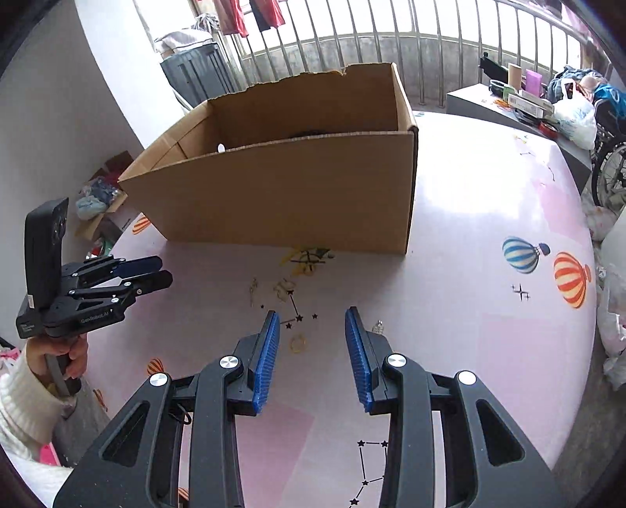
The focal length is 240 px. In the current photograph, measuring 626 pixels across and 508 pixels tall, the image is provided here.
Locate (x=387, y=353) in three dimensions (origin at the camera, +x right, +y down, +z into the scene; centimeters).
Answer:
(2.9, 3.8, 8.3)

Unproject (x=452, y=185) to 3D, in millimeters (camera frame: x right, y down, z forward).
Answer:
(154, -75, 221)

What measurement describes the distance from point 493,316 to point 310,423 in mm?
153

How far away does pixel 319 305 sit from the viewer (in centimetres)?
18.3

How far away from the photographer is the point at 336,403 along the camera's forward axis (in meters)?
0.136

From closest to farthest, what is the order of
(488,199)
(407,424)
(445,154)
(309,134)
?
1. (407,424)
2. (488,199)
3. (445,154)
4. (309,134)

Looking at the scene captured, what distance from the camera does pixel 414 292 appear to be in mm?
169

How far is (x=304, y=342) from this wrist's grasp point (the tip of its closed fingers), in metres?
0.048

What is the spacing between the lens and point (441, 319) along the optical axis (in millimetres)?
151

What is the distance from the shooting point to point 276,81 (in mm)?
270

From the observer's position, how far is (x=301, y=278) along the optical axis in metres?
0.202

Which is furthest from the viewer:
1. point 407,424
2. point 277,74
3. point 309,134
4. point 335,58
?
point 277,74

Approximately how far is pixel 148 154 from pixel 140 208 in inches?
3.04

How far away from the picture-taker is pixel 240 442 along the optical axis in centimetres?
12.9

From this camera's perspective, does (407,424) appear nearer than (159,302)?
Yes

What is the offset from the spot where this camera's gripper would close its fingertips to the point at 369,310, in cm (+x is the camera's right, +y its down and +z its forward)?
(4.2, 0.5, 4.2)

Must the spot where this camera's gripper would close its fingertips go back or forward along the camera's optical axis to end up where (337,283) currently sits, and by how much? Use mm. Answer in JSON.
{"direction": "forward", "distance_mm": 61}

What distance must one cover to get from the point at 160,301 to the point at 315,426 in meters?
0.205

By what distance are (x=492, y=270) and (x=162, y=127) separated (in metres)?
1.183

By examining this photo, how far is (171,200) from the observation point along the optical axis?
19.8 centimetres

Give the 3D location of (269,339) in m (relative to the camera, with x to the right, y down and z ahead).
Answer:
(-0.017, 0.035, 0.095)

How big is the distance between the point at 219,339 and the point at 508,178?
14.20 inches

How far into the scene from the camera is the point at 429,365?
5.31 inches

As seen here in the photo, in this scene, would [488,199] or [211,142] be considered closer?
[488,199]

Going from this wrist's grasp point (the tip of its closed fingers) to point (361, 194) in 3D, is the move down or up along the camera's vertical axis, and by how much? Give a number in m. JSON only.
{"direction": "up", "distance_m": 0.074}

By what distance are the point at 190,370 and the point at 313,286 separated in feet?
0.431

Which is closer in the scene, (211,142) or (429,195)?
(429,195)
